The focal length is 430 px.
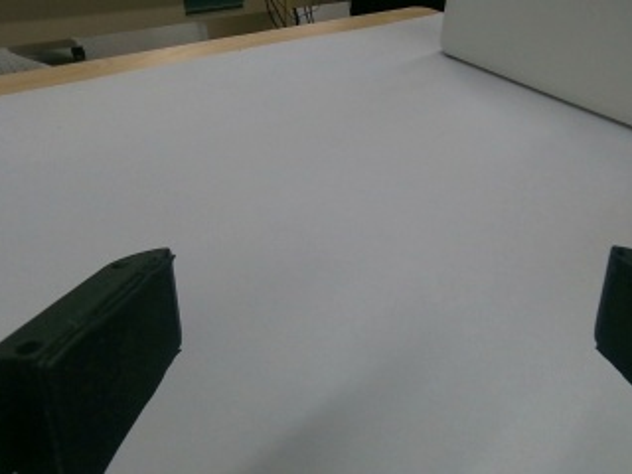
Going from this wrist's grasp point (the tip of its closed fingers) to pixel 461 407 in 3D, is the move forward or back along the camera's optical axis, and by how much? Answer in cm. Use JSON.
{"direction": "forward", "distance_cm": 3.8}

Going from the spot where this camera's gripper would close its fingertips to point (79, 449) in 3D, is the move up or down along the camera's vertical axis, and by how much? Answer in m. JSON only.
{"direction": "down", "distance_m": 0.024}

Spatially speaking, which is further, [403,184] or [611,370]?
[403,184]

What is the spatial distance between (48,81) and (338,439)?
0.38 metres

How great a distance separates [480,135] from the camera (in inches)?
12.11

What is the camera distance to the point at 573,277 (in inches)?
7.95

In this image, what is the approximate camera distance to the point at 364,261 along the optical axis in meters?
0.20

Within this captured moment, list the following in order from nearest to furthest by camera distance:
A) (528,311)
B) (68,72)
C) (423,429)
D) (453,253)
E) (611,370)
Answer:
(423,429), (611,370), (528,311), (453,253), (68,72)

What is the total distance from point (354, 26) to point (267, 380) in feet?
1.69

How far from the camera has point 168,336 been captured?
0.287 feet

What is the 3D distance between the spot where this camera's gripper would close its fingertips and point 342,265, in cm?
9.0

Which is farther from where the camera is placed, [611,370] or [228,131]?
[228,131]

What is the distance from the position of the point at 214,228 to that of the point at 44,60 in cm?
200.6

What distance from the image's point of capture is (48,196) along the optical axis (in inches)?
9.02

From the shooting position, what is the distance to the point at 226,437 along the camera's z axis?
5.49 inches

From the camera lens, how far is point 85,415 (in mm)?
64

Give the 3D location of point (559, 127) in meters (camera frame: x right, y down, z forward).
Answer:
(0.193, -0.087, 0.326)

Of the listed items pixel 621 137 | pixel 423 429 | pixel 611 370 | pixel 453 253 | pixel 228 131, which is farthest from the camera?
pixel 621 137

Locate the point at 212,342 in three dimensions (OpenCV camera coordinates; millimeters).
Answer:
(-39, 40, 166)

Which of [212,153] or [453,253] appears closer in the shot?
[453,253]

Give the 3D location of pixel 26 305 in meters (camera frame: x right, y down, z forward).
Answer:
(-0.115, 0.027, 0.176)

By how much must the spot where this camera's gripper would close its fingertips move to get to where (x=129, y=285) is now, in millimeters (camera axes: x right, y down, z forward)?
(-49, 2, -36)

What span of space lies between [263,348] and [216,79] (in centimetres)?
26.2

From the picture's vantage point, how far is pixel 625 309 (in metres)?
0.08

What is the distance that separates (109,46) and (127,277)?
7.389 ft

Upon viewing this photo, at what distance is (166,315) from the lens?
0.281 feet

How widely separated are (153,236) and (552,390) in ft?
0.61
